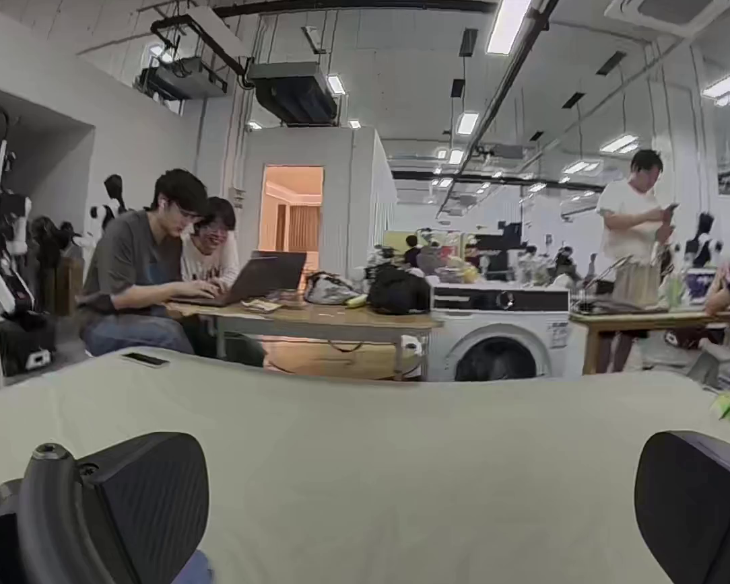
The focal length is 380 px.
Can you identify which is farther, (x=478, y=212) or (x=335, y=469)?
(x=478, y=212)

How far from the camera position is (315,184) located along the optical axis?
642.1cm

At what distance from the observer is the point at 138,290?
1.320m

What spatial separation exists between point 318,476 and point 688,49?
828.2 cm

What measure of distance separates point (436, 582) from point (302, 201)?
21.341 ft

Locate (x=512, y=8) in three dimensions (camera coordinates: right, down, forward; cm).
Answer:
(135.2, -271.0, 278.9)

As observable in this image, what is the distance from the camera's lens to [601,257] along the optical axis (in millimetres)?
2115

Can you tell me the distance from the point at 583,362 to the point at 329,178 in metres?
5.516

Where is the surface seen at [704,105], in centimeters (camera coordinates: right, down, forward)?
(593.4, -316.7, 434.6)

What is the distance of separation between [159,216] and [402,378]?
1187 millimetres

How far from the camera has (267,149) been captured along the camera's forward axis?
246.64 inches

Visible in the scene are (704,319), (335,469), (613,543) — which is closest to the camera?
(613,543)

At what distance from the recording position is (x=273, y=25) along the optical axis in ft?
18.252

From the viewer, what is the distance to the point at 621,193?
1999 millimetres

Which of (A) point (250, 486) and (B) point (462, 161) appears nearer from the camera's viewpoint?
(A) point (250, 486)

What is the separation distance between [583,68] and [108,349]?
8848 mm

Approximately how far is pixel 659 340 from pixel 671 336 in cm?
17.8

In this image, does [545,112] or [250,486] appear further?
[545,112]

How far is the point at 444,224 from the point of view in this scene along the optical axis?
8481mm

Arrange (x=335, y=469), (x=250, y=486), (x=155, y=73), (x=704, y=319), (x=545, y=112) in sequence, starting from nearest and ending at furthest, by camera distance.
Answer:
(x=250, y=486) → (x=335, y=469) → (x=704, y=319) → (x=155, y=73) → (x=545, y=112)

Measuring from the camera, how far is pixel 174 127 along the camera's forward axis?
5352 millimetres

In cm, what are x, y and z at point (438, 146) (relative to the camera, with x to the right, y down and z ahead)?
(166.5, -336.6, 830.2)

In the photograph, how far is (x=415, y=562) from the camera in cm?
41.9
